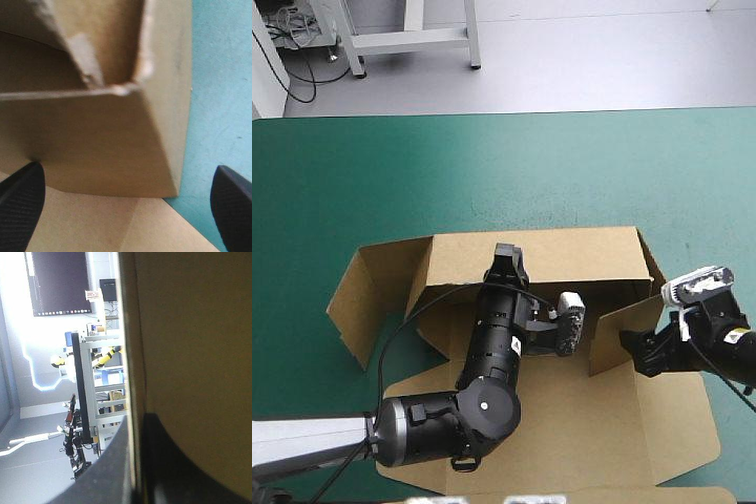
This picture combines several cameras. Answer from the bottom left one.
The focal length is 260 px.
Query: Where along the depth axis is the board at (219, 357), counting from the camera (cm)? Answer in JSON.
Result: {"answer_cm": 16}
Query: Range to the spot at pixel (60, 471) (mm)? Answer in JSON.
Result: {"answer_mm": 4093}
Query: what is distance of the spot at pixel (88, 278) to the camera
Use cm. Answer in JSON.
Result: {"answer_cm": 493}
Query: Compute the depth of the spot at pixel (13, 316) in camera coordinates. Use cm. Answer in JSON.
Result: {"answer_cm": 500}
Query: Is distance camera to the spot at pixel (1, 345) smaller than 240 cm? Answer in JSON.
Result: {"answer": false}
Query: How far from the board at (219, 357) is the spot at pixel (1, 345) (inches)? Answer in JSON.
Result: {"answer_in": 216}
